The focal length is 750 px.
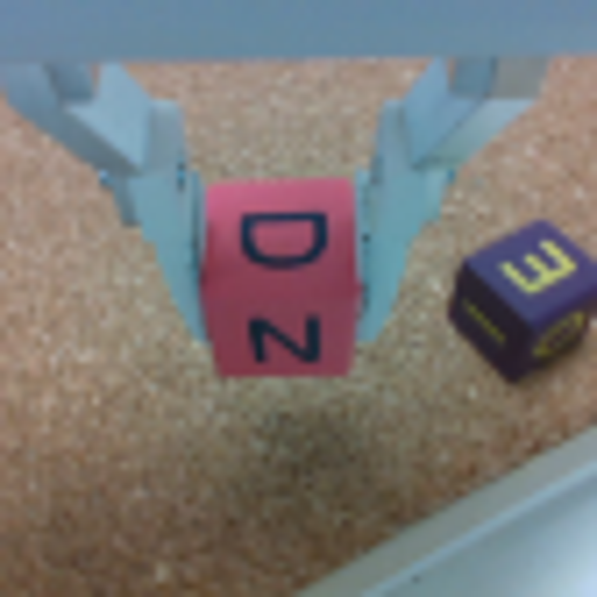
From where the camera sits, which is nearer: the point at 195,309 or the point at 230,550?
the point at 195,309

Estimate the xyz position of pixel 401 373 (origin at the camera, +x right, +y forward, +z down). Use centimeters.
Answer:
(3.4, 26.1, 2.6)

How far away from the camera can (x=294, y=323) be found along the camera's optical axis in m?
0.177

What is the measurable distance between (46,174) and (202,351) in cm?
11.6

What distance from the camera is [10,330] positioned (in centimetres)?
27.2

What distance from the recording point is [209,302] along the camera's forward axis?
169 millimetres

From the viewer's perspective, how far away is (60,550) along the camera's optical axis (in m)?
0.224

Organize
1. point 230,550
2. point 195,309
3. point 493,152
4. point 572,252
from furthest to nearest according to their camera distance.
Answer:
1. point 493,152
2. point 572,252
3. point 230,550
4. point 195,309

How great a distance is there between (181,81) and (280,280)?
0.223 meters

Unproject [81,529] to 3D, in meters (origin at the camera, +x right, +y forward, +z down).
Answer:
(-0.068, 0.228, 0.070)

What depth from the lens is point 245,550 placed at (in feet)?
0.736

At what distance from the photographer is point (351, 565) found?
8.75 inches

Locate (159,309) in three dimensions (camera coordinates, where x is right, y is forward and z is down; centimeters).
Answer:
(-5.4, 27.9, 0.4)

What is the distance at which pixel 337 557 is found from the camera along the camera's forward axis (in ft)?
0.733

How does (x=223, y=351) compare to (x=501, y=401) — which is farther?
(x=501, y=401)

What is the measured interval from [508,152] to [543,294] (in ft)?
0.364

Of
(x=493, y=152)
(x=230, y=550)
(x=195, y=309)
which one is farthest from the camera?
(x=493, y=152)

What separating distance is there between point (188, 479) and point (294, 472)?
34mm

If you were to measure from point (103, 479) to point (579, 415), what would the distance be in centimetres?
15.8

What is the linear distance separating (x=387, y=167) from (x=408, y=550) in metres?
0.196

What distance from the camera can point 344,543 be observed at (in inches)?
8.89

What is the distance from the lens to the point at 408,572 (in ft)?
1.012
